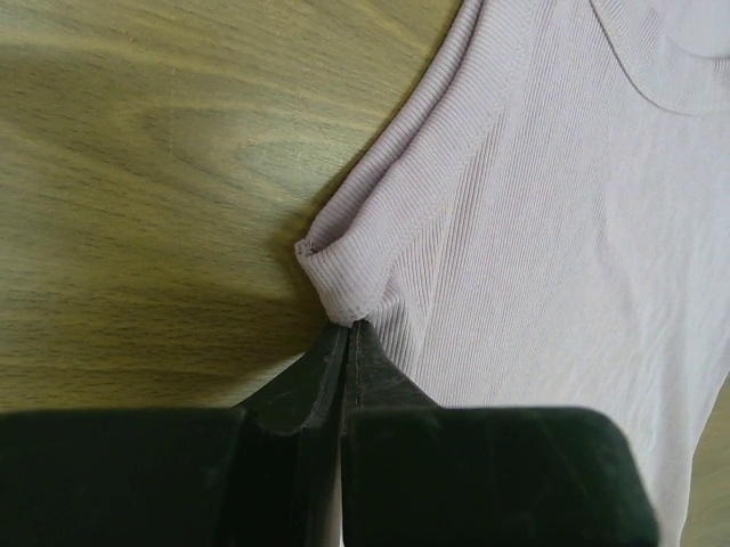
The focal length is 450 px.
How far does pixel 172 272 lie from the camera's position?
4.74 inches

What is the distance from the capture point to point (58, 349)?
0.112 m

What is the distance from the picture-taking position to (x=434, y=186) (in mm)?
149

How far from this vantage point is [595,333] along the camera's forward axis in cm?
22.9

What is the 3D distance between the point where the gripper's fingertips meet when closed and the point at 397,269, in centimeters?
2.6

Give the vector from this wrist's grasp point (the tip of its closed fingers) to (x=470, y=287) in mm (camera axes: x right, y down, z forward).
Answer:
(46, -13, 27)

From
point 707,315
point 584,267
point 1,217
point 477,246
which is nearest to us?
point 1,217

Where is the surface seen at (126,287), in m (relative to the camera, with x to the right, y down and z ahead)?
(-0.063, 0.002, 0.116)

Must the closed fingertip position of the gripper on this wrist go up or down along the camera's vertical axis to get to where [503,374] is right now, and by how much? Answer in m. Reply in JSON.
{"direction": "down", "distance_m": 0.027}

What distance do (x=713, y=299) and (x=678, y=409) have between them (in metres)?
0.077

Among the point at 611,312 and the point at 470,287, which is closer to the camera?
the point at 470,287

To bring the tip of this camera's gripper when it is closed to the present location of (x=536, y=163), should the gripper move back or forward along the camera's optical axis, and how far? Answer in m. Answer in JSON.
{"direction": "forward", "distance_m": 0.026}

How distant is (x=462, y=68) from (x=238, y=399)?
0.128 m

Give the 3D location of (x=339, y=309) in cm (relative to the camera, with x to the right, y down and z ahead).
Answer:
(-0.9, 0.9, 14.0)

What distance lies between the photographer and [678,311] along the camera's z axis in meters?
0.264

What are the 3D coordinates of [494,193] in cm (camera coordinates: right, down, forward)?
(4.8, -3.3, 16.8)

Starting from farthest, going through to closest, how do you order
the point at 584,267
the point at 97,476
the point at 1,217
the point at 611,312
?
the point at 611,312 > the point at 584,267 > the point at 1,217 > the point at 97,476

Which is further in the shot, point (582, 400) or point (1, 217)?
point (582, 400)

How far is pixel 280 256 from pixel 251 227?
0.50 inches

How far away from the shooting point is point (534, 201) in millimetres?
181

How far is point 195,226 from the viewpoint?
0.119 metres

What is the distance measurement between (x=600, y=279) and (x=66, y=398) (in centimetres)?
22.1

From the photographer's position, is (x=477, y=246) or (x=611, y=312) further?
(x=611, y=312)

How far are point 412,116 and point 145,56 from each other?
0.248 feet

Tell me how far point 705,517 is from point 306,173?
0.570 m

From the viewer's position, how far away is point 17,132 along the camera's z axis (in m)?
0.095

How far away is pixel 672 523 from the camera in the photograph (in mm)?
332
